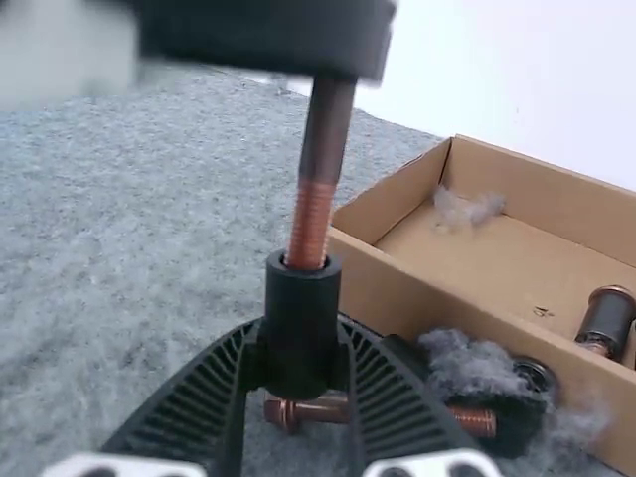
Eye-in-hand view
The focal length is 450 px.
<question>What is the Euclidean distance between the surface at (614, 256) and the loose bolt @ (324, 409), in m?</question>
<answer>0.210 m.</answer>
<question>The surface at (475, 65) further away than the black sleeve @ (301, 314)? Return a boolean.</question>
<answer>True</answer>
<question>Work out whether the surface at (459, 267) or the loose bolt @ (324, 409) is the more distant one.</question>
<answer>The surface at (459, 267).</answer>
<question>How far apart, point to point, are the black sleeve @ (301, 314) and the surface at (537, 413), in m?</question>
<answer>0.090 m.</answer>
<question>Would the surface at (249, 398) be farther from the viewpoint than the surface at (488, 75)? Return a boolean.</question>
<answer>False</answer>
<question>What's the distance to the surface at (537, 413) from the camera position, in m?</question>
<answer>0.143 m.</answer>
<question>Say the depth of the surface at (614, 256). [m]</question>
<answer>0.268 m.</answer>
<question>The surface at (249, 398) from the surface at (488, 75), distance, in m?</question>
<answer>0.334 m.</answer>
